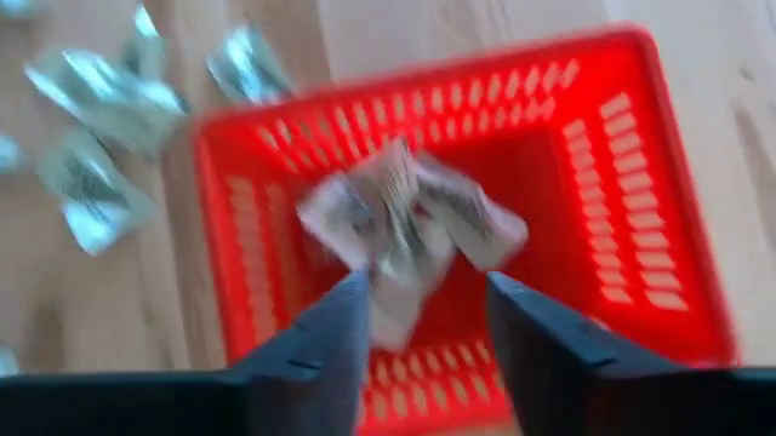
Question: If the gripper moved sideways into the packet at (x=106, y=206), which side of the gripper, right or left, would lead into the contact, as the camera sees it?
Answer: Left

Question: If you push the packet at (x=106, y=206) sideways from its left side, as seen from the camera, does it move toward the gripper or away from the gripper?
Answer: Toward the gripper

